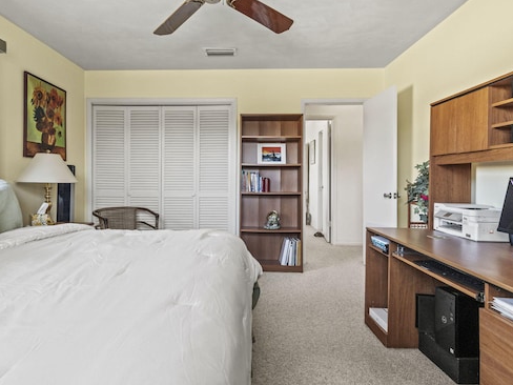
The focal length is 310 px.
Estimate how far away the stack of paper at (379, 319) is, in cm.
222.3
